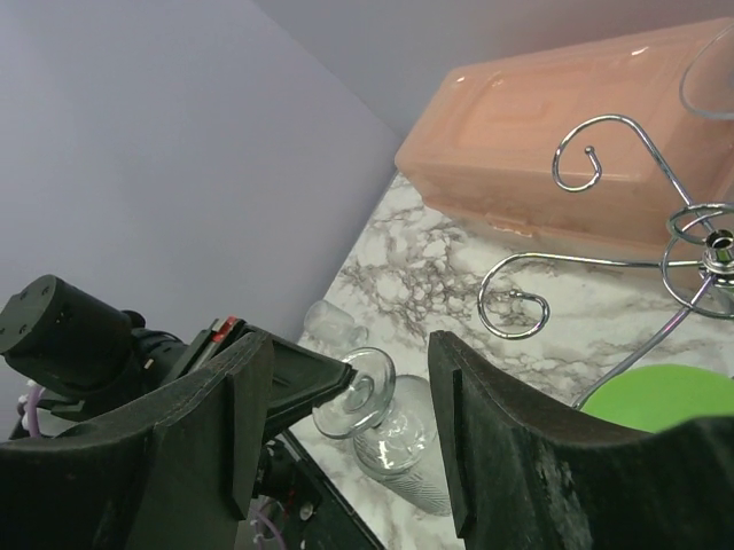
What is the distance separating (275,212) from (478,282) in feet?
1.651

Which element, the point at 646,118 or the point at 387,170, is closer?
the point at 646,118

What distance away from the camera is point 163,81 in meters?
0.852

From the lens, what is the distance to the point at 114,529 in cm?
6.0

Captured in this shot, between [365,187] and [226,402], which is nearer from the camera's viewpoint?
[226,402]

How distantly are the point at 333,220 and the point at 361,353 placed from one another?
85.5 cm

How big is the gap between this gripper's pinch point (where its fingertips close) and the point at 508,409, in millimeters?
77

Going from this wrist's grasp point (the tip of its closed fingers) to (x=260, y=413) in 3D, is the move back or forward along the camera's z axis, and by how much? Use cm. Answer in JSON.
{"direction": "back", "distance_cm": 2.2}

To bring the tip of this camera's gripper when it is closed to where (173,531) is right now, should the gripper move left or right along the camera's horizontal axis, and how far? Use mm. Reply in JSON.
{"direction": "left", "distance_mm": 26}

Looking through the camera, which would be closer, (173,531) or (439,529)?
(173,531)

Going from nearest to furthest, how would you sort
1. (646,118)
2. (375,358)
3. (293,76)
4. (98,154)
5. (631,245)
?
(375,358) → (646,118) → (631,245) → (98,154) → (293,76)

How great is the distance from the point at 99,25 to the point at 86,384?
0.761 meters

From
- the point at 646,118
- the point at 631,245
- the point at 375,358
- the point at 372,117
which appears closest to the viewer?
the point at 375,358

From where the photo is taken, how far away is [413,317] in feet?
2.692

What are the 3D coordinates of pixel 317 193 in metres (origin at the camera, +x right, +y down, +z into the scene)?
(-0.125, -0.200, 1.067)

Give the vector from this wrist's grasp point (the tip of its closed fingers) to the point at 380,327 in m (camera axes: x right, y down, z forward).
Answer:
(0.026, 0.077, 0.726)

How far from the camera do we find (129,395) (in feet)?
1.035

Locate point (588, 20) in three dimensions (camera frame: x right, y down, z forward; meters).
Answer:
(0.277, -0.326, 0.563)

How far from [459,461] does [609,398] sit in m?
0.125

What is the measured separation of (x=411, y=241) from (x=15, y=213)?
2.351ft

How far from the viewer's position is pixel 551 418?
7.3cm

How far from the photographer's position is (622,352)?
1.755 feet

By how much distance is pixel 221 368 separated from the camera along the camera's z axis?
10.5cm

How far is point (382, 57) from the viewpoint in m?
0.871

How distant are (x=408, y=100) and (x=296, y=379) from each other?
0.838 metres

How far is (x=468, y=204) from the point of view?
2.150 ft

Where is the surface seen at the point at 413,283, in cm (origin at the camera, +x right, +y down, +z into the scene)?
(8.3, 1.2, 86.7)
